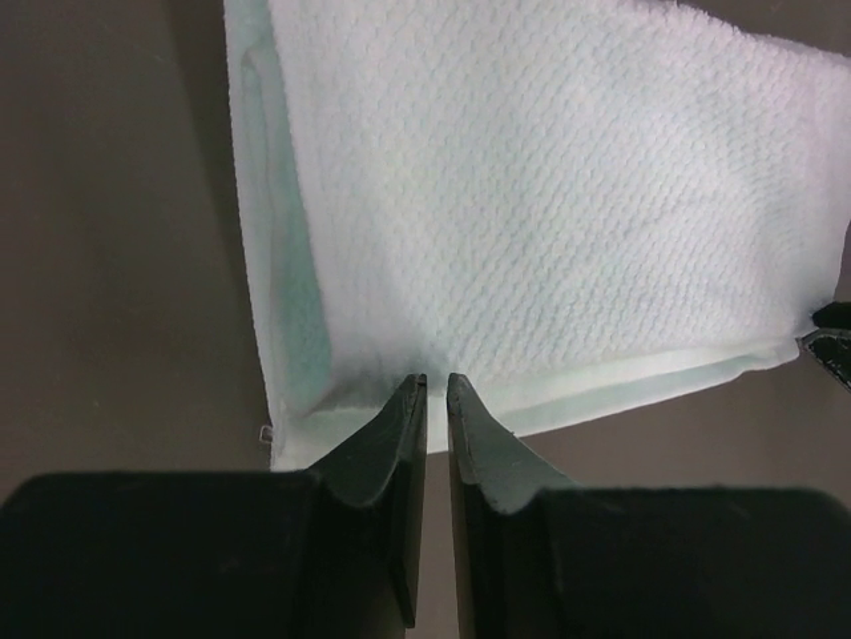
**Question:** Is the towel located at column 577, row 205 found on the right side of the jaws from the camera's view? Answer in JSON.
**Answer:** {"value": true}

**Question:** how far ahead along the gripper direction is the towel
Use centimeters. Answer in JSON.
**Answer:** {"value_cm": 5.1}

